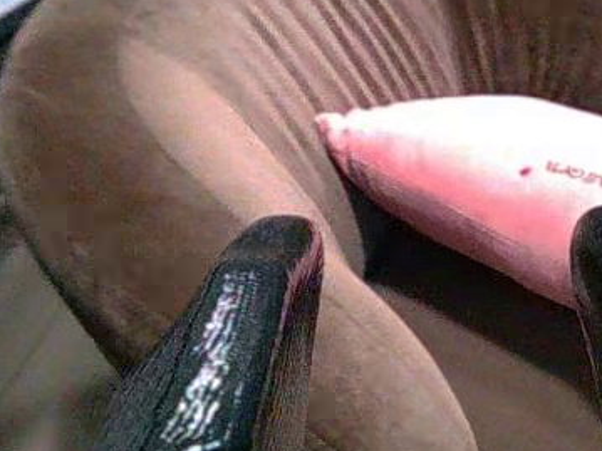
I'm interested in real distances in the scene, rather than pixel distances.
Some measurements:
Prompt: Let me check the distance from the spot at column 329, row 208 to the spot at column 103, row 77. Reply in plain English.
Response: About 238mm apart.

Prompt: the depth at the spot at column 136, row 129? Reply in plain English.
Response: Roughly 455mm.

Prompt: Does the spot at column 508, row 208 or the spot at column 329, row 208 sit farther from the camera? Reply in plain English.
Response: Probably the spot at column 329, row 208.

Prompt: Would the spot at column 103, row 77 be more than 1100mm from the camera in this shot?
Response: no

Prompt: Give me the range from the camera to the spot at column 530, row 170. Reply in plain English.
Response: 538mm from the camera.

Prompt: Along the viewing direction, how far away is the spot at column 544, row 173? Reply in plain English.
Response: Depth: 530mm.

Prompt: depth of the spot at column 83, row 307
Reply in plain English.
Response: Somewhere near 410mm.

